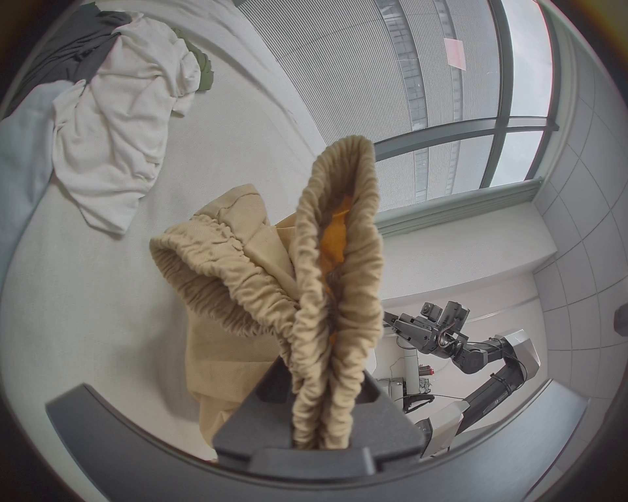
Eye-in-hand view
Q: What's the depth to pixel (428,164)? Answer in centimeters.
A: approx. 126.6 centimetres
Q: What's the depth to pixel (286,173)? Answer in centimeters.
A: approx. 40.9 centimetres
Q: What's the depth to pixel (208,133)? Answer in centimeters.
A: approx. 20.3 centimetres
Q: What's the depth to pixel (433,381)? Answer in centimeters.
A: approx. 161.8 centimetres
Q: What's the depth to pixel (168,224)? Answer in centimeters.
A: approx. 14.6 centimetres
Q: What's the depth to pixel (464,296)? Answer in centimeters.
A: approx. 188.2 centimetres
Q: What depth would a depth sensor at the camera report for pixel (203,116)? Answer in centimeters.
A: approx. 19.2 centimetres
